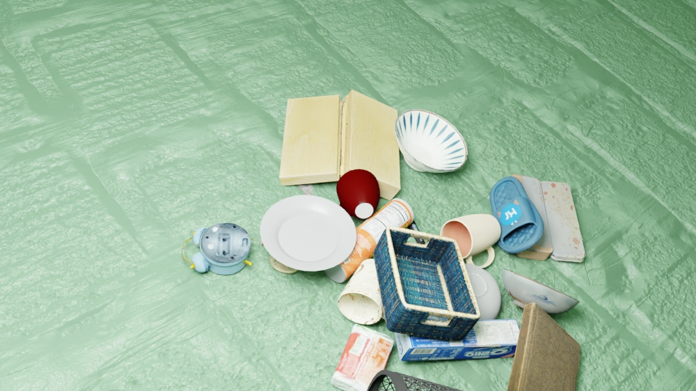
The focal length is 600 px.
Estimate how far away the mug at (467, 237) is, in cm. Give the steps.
Edges: (439, 234), (500, 234)
Real size across the view ≈ 12.2 cm
Apparent size = 500 - 439 = 61 px
Depth = focal length · real size / apparent size = 600 · 12.2 / 61 = 120.0 cm
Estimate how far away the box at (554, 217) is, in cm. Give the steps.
Edges: (536, 178), (536, 259)
Real size across the view ≈ 17.8 cm
Apparent size = 259 - 178 = 81 px
Depth = focal length · real size / apparent size = 600 · 17.8 / 81 = 131.9 cm
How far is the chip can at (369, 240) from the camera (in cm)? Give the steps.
Edges: (327, 275), (408, 204)
Real size across the view ≈ 20.8 cm
Apparent size = √((408 - 327)² + (275 - 204)²) = 108 px
Depth = focal length · real size / apparent size = 600 · 20.8 / 108 = 115.6 cm
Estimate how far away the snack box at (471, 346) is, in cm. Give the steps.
Edges: (396, 343), (518, 337)
Real size across the view ≈ 21.5 cm
Apparent size = √((518 - 396)² + (343 - 337)²) = 122 px
Depth = focal length · real size / apparent size = 600 · 21.5 / 122 = 105.7 cm
